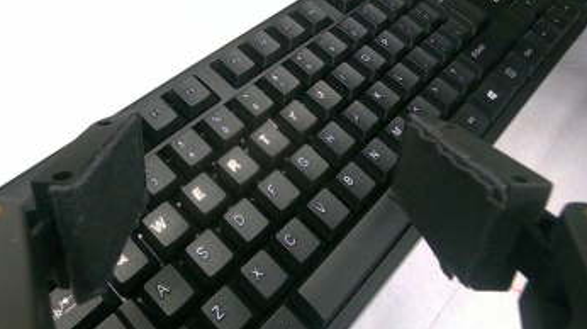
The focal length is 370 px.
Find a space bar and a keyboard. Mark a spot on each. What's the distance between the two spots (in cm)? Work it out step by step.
Space bar: pixel (326, 289), depth ~ 13.5 cm
Keyboard: pixel (272, 241), depth ~ 14.1 cm
Gap across the image ~ 2.6 cm
Depth gap = 14.1 - 13.5 = 0.6 cm
Distance = sqrt(gap across the image**2 + depth gap**2) = sqrt(2.6**2 + 0.6**2) = 2.7 cm
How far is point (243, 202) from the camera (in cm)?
14.4
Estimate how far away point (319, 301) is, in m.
0.133
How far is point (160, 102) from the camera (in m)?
0.160
